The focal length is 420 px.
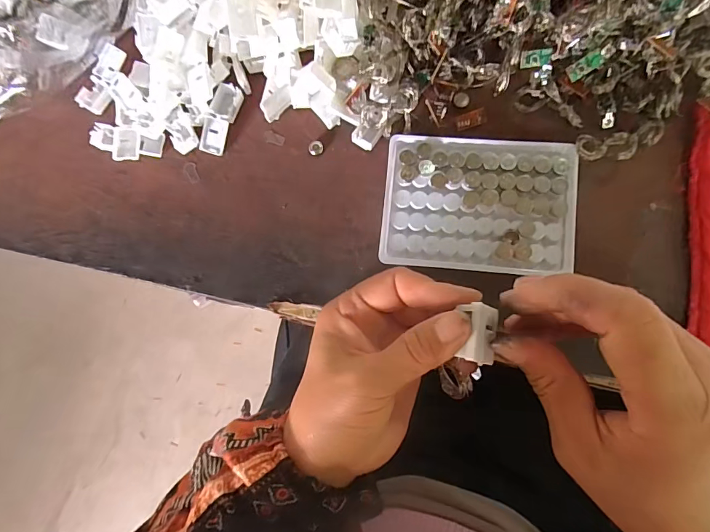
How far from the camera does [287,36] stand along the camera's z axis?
0.307 meters

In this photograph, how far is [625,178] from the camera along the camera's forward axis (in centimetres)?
30.2

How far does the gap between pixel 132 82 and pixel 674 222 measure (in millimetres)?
417

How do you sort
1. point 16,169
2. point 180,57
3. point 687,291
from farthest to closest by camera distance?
1. point 16,169
2. point 180,57
3. point 687,291

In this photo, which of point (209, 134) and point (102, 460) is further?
point (102, 460)

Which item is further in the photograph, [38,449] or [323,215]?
[38,449]

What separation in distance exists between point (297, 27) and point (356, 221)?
0.145m

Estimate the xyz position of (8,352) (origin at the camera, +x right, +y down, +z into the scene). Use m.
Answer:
(-1.029, 0.256, 1.261)

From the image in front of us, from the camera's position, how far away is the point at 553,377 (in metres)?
0.178

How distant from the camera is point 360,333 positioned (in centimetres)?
22.0

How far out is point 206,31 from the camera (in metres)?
0.312

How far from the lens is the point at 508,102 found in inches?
12.57

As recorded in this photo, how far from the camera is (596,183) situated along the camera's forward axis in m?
0.305

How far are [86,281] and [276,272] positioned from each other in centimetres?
97.6

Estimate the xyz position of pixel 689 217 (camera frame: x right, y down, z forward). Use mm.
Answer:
(231, -33, 290)

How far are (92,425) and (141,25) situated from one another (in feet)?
3.492

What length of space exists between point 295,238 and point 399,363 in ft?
0.527

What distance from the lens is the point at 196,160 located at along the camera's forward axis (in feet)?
1.115

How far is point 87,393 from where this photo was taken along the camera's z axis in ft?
3.547

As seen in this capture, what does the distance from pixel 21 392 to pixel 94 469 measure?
0.315 m

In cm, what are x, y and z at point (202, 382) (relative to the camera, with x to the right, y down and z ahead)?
(-37.4, 28.7, 104.1)

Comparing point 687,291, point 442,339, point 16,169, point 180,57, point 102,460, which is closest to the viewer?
point 442,339

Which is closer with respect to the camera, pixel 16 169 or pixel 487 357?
pixel 487 357
